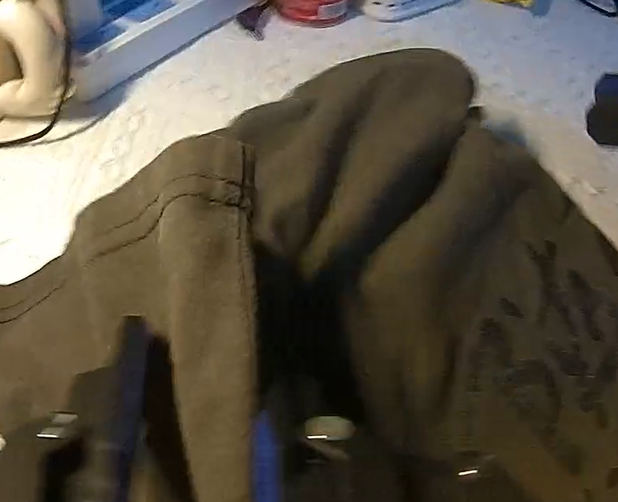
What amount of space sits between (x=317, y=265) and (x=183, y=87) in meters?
0.16

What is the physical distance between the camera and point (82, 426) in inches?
3.07

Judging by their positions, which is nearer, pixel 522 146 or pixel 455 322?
pixel 455 322

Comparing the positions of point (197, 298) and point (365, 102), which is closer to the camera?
point (197, 298)

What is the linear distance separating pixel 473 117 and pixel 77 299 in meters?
0.17

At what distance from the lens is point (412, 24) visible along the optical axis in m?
0.33

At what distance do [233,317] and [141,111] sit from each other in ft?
0.60

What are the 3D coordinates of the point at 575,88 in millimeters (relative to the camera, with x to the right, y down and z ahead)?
(197, -106, 302)

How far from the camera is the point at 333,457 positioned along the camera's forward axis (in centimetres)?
8.0

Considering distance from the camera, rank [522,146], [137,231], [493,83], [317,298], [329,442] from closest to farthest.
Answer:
1. [329,442]
2. [137,231]
3. [317,298]
4. [522,146]
5. [493,83]

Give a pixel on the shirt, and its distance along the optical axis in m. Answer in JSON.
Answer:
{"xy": [357, 240], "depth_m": 0.161}

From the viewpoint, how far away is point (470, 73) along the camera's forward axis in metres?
0.20

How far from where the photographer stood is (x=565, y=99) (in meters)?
0.29

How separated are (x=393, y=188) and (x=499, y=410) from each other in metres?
0.08

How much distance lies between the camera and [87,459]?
0.07 metres

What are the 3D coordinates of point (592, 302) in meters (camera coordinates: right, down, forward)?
(0.120, 0.023, 0.180)

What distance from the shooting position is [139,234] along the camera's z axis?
126 mm

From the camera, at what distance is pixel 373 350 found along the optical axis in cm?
15.1
